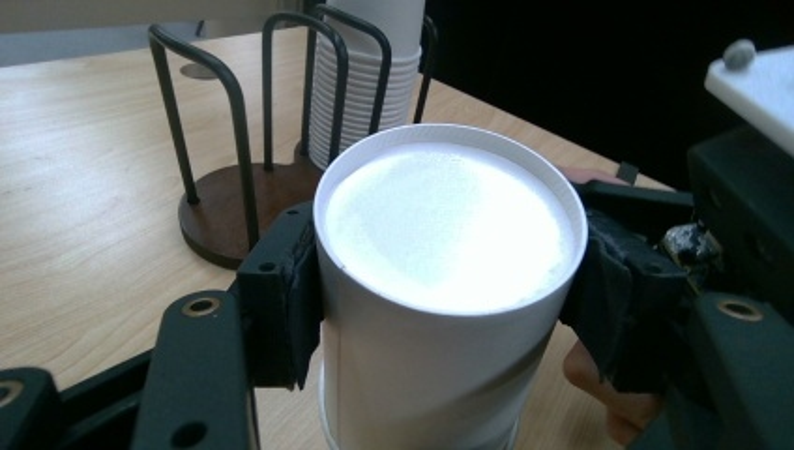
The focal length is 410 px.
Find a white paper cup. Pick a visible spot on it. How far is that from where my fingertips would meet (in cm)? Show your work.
Where the fingertips would meet: at (434, 248), depth ~ 11.2 cm
White paper cup: at (450, 224), depth ~ 8.9 cm
Ahead = object depth - fingertip depth = 8.9 - 11.2 = -2.3 cm
Right of the fingertips ~ 0.1 cm
Down from the fingertips ~ -0.7 cm
Total distance = sqrt(ahead**2 + right**2 + down**2) = sqrt((-2.3)**2 + 0.1**2 + (-0.7)**2) = 2.4 cm
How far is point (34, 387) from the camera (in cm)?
5.4
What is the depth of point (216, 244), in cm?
24.9
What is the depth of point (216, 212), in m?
0.269
